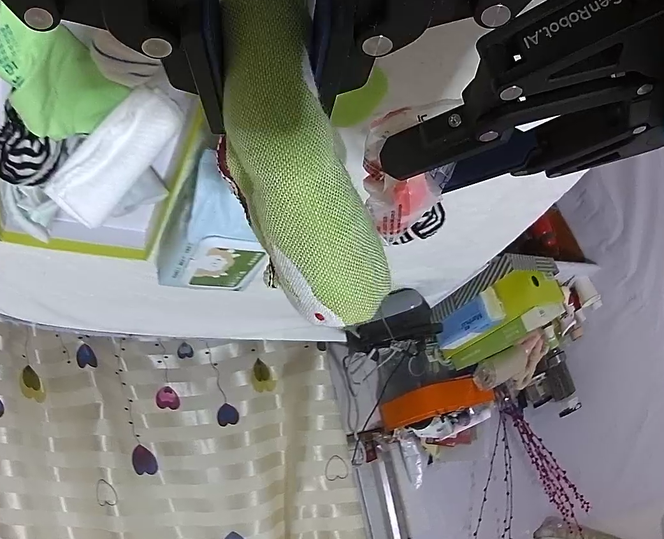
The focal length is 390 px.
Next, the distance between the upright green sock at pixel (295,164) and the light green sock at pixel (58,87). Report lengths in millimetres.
197

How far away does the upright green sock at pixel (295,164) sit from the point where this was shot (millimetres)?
89

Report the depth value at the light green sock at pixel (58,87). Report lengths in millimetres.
177

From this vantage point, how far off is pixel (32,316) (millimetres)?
447

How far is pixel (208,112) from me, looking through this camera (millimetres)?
95

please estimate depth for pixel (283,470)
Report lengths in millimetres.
717

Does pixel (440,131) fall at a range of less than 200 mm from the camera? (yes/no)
yes

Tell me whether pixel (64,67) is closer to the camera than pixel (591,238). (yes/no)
yes

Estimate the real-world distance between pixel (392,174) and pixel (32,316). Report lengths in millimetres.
554

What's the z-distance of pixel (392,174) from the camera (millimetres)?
152

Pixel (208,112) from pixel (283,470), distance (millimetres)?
770

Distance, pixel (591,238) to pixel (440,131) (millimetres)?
1294

